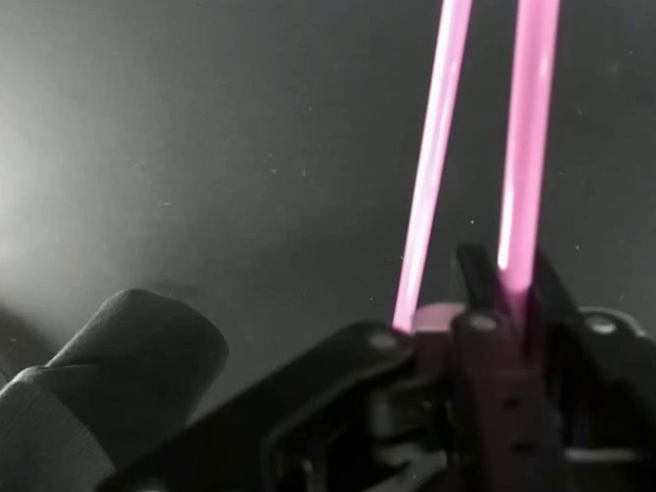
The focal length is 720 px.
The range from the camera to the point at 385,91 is 35.1cm.
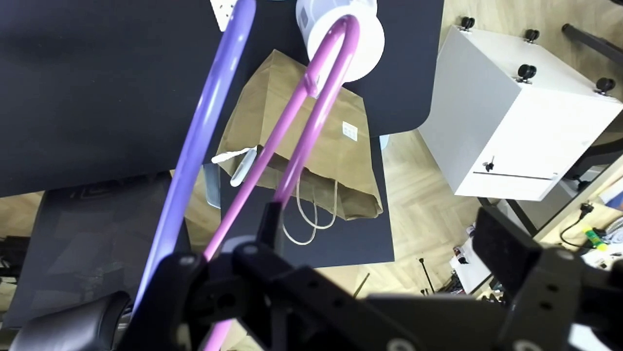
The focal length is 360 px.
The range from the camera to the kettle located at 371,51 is 56.9cm.
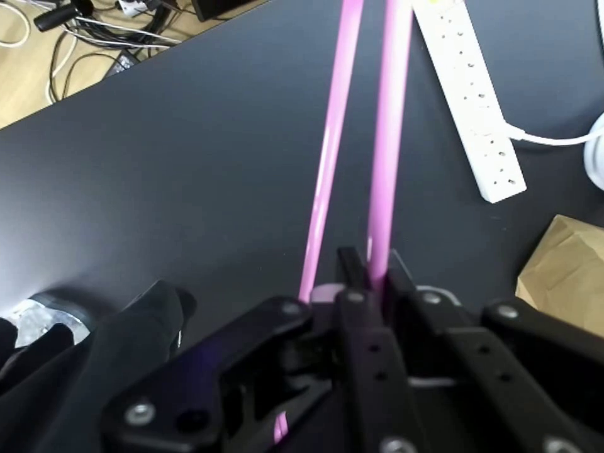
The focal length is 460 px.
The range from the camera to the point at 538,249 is 67.7cm.
